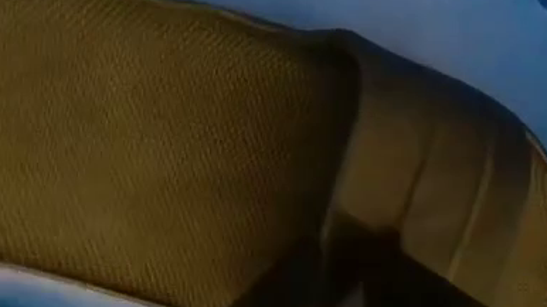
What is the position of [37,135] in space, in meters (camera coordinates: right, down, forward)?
(-0.060, -0.005, 0.121)

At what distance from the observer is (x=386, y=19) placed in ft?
0.516

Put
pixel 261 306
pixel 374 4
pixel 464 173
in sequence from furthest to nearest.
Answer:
pixel 374 4
pixel 464 173
pixel 261 306

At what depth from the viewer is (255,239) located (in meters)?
0.124

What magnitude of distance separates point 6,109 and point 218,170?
0.055 meters

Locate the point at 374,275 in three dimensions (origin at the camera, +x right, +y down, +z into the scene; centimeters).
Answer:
(1.9, 2.3, 8.5)

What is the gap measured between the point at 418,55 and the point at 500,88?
1.44 inches

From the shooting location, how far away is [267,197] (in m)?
0.124

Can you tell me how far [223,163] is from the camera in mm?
125

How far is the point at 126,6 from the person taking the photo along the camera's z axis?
0.394 ft

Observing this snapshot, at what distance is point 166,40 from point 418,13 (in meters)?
0.089

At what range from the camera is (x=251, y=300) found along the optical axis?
7.1cm

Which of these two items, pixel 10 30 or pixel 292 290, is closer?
pixel 292 290

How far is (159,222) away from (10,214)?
39 mm

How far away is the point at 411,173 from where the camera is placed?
0.105 m

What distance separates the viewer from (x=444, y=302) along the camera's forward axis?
68 millimetres

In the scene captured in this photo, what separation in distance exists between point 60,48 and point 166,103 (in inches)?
1.13

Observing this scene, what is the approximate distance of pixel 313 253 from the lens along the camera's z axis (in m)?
0.093

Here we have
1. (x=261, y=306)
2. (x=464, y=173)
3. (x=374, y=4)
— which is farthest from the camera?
(x=374, y=4)

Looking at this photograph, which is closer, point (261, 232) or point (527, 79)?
point (261, 232)

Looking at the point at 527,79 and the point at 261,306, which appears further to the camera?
the point at 527,79

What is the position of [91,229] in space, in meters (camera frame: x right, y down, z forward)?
(-0.049, 0.021, 0.127)

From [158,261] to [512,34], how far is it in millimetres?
147
